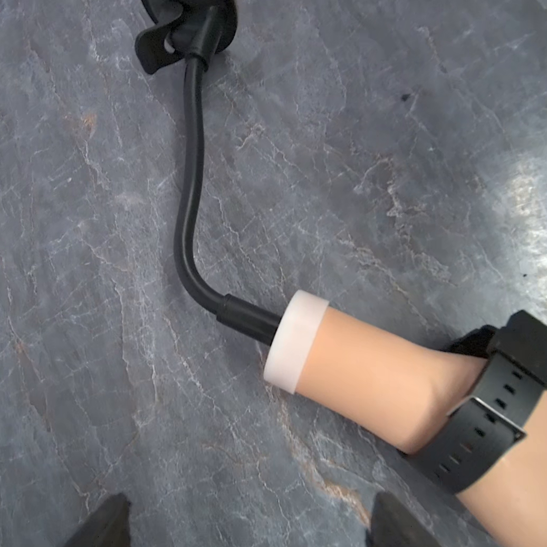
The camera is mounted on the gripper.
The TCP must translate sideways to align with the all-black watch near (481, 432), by 3.6 in right.
